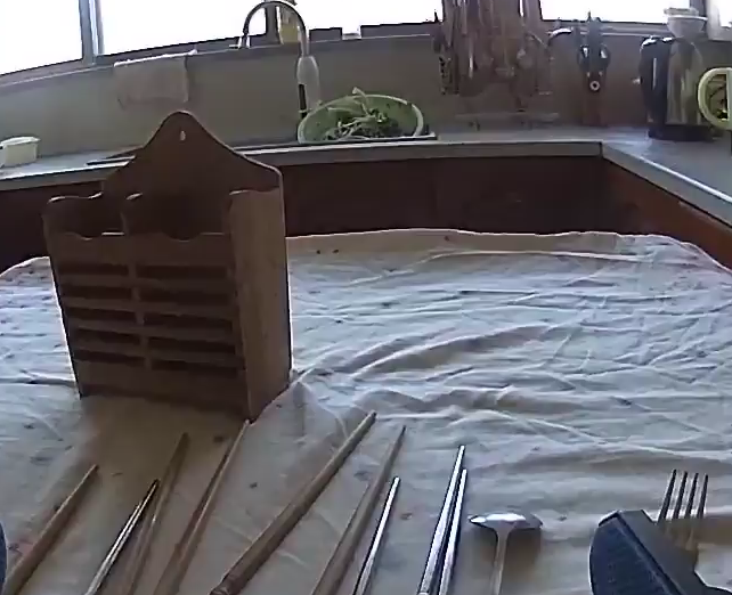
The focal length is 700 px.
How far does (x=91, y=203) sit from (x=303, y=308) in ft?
0.71

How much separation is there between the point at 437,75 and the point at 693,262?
1368 mm

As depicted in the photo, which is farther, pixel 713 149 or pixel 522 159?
pixel 522 159

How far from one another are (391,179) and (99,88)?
43.11 inches

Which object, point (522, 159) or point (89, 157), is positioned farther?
point (89, 157)

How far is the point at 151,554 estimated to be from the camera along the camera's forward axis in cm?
29.8

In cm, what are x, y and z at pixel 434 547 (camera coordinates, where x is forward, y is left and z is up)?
(29.9, -3.2, -11.1)

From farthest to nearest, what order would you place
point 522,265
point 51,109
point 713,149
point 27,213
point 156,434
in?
point 51,109
point 27,213
point 713,149
point 522,265
point 156,434

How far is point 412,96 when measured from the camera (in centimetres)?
190.9

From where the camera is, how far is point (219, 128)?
1980mm

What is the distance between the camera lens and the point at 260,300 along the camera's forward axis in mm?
425

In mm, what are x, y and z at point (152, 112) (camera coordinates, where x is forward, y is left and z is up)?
(1986, 632, 559)

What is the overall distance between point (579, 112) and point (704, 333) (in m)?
1.35

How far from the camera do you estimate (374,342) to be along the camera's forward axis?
1.764 feet

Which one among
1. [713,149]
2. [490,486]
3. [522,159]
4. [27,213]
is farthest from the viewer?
[27,213]

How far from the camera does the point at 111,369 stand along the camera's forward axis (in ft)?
1.48

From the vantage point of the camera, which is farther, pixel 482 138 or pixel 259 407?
pixel 482 138

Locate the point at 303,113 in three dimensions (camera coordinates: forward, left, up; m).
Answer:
(1.798, 0.158, 0.483)

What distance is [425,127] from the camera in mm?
1677

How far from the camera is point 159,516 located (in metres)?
0.32

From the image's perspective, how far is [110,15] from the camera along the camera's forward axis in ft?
6.96

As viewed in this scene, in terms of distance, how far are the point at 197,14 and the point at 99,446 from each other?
79.57 inches

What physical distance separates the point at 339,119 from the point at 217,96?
17.94 inches
